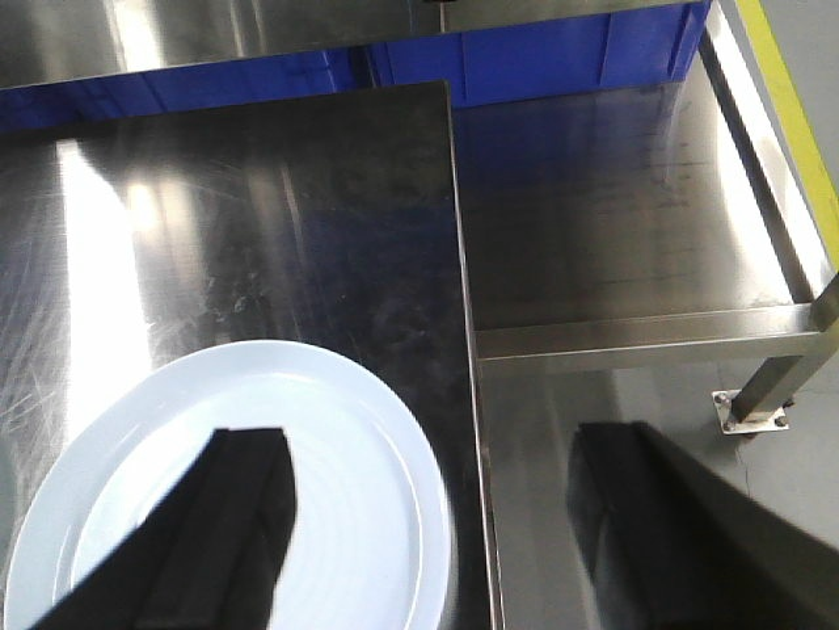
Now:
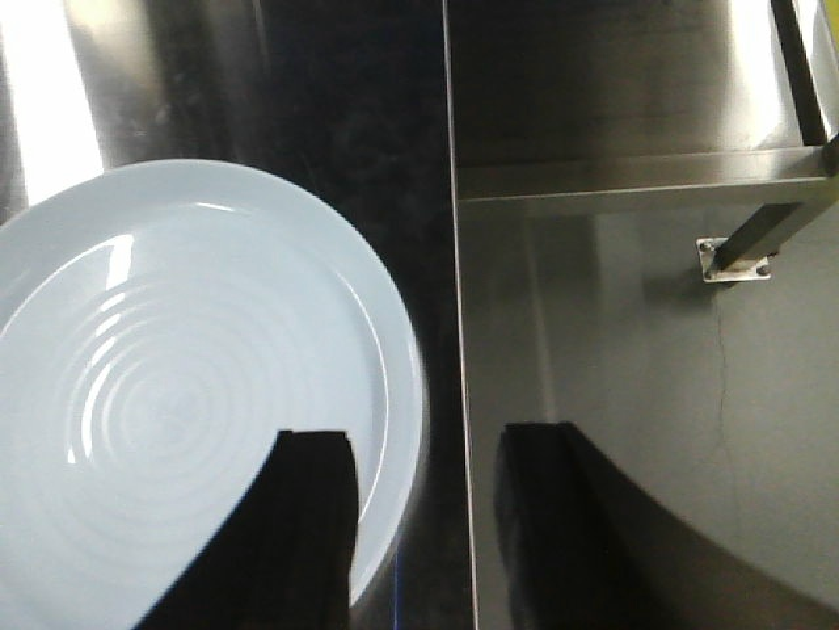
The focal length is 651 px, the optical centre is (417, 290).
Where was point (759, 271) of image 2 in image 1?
[777, 422]
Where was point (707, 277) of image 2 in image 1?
[726, 429]
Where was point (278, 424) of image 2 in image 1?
[329, 559]
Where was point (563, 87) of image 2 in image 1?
[568, 257]
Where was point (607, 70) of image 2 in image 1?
[607, 241]
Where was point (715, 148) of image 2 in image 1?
[713, 308]
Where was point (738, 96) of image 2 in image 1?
[728, 261]
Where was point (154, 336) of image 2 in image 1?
hidden
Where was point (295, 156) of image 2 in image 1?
[343, 334]
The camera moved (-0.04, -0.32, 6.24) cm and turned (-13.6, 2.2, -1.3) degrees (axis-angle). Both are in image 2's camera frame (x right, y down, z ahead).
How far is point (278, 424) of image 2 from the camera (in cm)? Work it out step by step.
Match in image 1: (329, 559)
Lens distortion: small
Corrected for the turn = (329, 559) rotated by (13.6, -2.2, 1.3) degrees = (306, 390)
Disparity in y = 390 - 424 = -34 px
Pixels from centre = 390 - 290 = 100 px
Depth = (focal length * move down - pixels from centre * move ahead) / disparity = (651 * (-0.32) - 100 * 6.24) / (-34) = (-208.32 - 624) / (-34) = -832.32 / (-34) = 24.5 cm
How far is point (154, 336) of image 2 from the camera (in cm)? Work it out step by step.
Match in image 1: hidden, so can't triangulate
Estimated depth: about 25.0 cm
